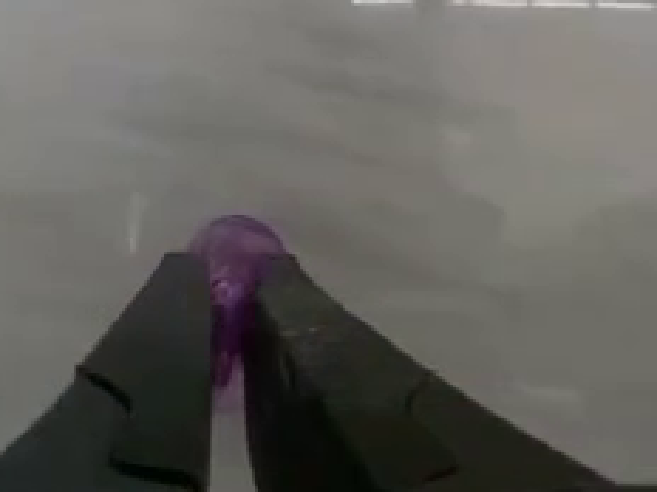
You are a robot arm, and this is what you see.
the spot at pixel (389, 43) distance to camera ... 114 millimeters
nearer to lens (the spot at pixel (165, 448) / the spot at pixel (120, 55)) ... the spot at pixel (165, 448)
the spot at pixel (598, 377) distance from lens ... 120 millimeters
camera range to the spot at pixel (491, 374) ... 119 millimeters
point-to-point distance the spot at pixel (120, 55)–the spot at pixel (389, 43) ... 33 millimeters
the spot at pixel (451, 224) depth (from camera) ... 117 millimeters
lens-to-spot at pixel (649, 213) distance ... 118 millimeters
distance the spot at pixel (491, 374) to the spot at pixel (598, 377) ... 12 millimeters
